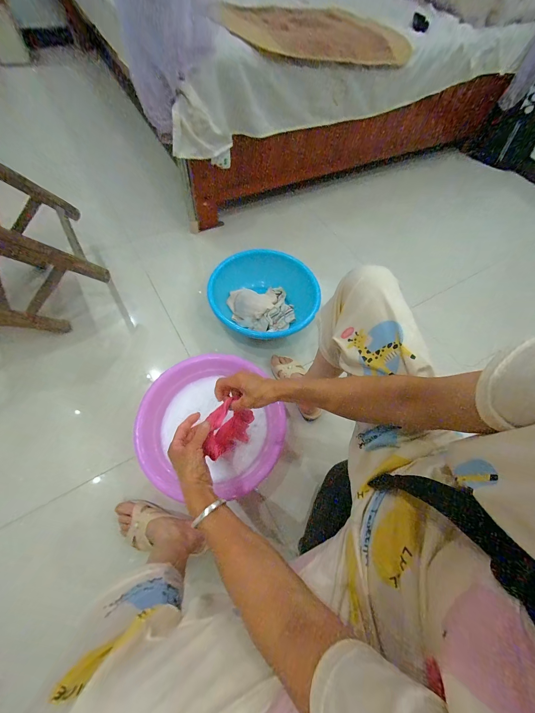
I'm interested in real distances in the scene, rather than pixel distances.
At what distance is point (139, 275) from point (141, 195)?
0.335 metres

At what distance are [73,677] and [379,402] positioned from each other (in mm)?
426

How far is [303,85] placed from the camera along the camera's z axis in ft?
2.717

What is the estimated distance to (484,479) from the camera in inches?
8.93

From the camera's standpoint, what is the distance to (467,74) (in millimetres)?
1222

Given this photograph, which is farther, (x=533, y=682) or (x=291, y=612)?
(x=291, y=612)

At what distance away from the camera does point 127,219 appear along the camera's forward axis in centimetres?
101.3

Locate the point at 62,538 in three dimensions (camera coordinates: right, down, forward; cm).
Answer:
(-51.3, 45.6, 64.2)

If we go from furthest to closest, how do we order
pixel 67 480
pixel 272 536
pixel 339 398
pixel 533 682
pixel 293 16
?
pixel 293 16 > pixel 67 480 > pixel 272 536 > pixel 339 398 > pixel 533 682

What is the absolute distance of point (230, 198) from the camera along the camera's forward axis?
1.053 metres

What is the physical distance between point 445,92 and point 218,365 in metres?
1.576

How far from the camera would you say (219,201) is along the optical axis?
1.053 meters

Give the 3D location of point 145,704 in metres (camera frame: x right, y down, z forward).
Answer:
(-0.103, 0.292, 0.215)

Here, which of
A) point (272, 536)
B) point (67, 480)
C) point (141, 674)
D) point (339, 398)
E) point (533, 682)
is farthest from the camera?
point (67, 480)

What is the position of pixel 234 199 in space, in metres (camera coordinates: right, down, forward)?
(-0.137, -0.648, 1.061)

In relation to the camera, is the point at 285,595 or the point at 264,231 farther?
the point at 264,231

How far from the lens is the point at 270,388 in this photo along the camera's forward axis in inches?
17.39

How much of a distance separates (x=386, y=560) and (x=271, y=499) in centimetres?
44.0

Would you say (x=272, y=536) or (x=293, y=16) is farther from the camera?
(x=293, y=16)

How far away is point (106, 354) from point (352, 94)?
127.1 centimetres

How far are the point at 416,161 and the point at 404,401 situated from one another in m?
1.690

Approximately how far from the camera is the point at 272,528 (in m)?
0.642

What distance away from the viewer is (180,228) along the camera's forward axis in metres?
1.108
